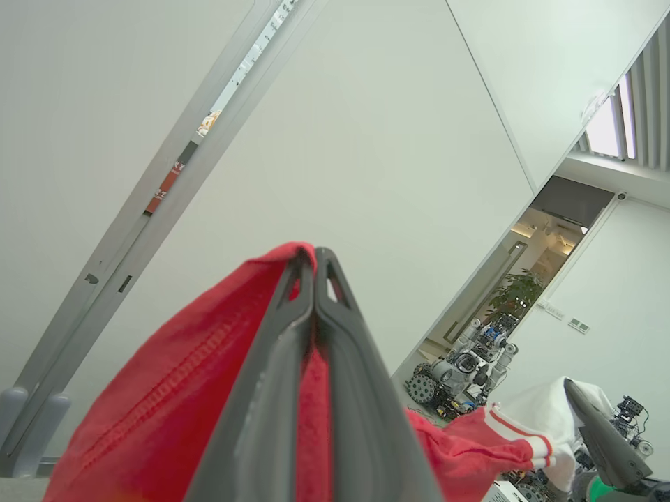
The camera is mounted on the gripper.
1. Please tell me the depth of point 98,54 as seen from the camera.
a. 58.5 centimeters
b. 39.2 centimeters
b
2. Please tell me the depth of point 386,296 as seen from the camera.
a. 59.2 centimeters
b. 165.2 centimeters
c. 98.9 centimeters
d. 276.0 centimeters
c
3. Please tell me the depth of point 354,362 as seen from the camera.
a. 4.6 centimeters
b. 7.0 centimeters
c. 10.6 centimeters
b
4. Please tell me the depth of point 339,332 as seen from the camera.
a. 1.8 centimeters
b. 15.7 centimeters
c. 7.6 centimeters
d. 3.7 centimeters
c
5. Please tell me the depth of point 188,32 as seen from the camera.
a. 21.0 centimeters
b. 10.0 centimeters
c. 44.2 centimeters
c
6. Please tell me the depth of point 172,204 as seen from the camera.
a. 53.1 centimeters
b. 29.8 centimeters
a
